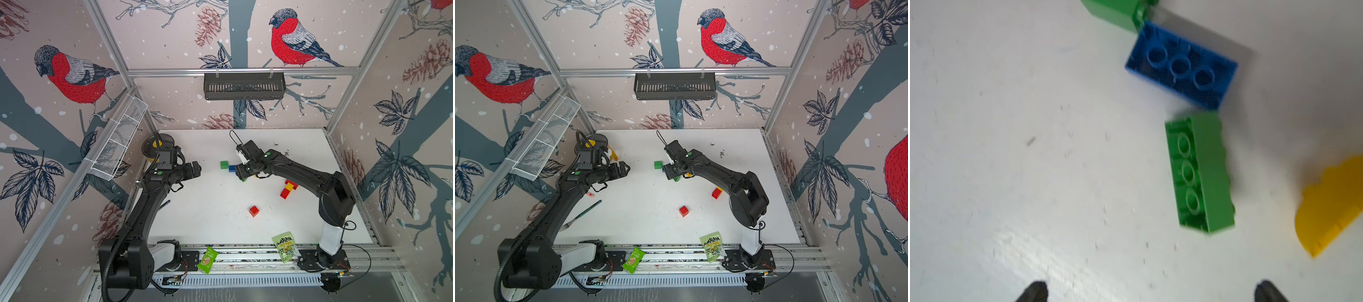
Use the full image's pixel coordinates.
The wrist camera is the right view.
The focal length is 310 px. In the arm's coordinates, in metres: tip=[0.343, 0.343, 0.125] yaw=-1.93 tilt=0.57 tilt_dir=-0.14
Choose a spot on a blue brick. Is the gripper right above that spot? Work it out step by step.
Blue brick: at (1181, 66)
Going straight down, the gripper lands at: (1175, 219)
Gap right in the picture ≈ 0.006 m
Gap up in the picture ≈ 0.092 m
Picture right, in the arm's axes = (cos(yaw), sin(yaw)) = (cos(-1.93), sin(-1.93)) = (-0.352, -0.936)
Picture up, in the arm's axes = (-sin(yaw), cos(yaw)) = (0.936, -0.352)
Move = gap right × picture right + gap up × picture up = 0.006 × (-0.352, -0.936) + 0.092 × (0.936, -0.352) = (0.084, -0.038) m
Goal = tip + move = (0.343, 0.343) + (0.084, -0.038) = (0.427, 0.305) m
Length of the move = √(0.084² + (-0.038)²) = 0.092 m
Lined up (within 0.02 m)? 0.092 ≥ 0.02, so no
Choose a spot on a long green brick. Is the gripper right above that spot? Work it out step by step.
Long green brick: at (1201, 173)
Going straight down, the gripper lands at: (1175, 219)
Gap right in the picture ≈ 0.018 m
Gap up in the picture ≈ 0.030 m
Picture right, in the arm's axes = (cos(yaw), sin(yaw)) = (cos(-1.93), sin(-1.93)) = (-0.352, -0.936)
Picture up, in the arm's axes = (-sin(yaw), cos(yaw)) = (0.936, -0.352)
Move = gap right × picture right + gap up × picture up = 0.018 × (-0.352, -0.936) + 0.030 × (0.936, -0.352) = (0.022, -0.027) m
Goal = tip + move = (0.343, 0.343) + (0.022, -0.027) = (0.365, 0.316) m
Length of the move = √(0.022² + (-0.027)²) = 0.035 m
Lined up (within 0.02 m)? 0.035 ≥ 0.02, so no
